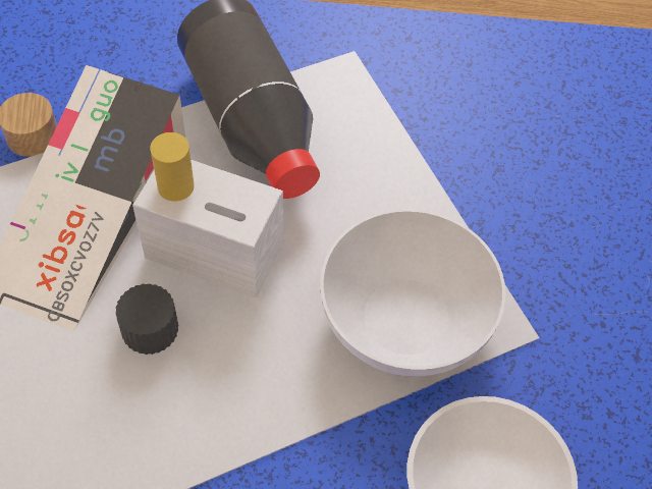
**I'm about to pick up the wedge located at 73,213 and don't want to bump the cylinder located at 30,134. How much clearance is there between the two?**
about 0.013m

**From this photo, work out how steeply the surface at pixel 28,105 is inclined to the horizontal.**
about 0°

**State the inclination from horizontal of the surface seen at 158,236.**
about 90°

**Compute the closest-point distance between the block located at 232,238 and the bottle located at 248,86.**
about 0.016m

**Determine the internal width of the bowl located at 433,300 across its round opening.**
about 0.098m

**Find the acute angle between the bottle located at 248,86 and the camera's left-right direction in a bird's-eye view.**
about 66°

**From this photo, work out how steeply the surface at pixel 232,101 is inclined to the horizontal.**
about 41°

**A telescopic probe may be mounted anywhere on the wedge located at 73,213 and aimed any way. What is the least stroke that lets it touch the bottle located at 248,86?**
about 0.017m

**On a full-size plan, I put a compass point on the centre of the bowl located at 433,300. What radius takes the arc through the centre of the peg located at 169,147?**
about 0.142m

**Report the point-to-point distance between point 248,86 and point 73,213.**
about 0.129m

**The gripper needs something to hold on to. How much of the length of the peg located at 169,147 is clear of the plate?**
about 0.035m

